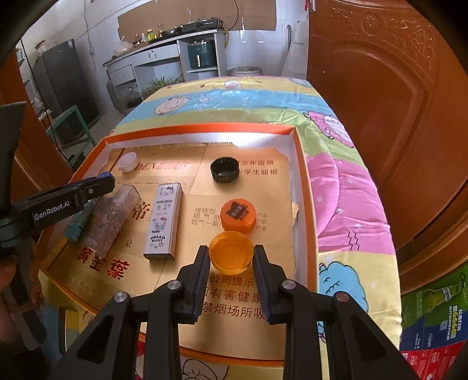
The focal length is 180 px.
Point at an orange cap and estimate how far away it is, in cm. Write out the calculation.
Location: (237, 212)
Edges: (220, 212), (255, 218)
Apparent span = sqrt((255 - 220)^2 + (218 - 212)^2) = 36 px
True span ≈ 3.0 cm
Depth = focal length * true span / apparent span = 180 * 3.0 / 36 = 15.0 cm
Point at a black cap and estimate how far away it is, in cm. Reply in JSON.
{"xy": [225, 168], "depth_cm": 19.0}
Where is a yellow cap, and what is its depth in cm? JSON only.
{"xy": [231, 250], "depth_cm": 12.1}
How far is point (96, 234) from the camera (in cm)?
13.1
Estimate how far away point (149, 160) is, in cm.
22.4
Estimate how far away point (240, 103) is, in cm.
31.0
